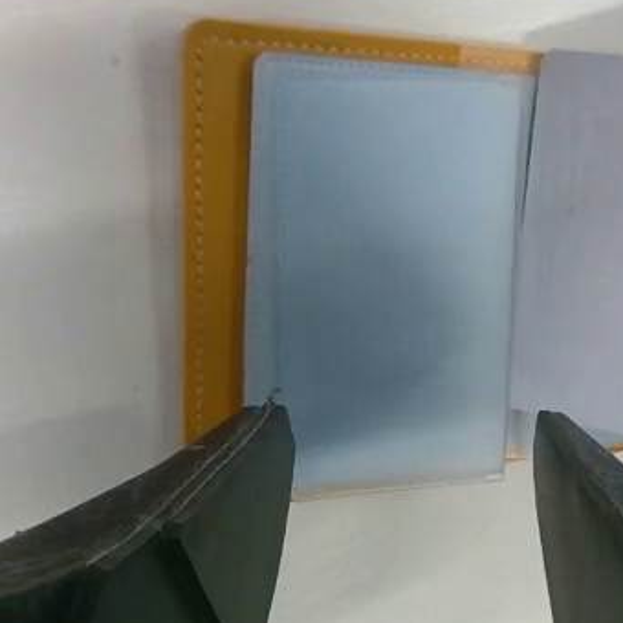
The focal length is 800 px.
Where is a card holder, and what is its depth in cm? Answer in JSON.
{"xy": [387, 142], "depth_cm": 16.4}
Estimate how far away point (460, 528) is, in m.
0.217
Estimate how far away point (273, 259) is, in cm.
16.3
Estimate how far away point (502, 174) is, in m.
0.176
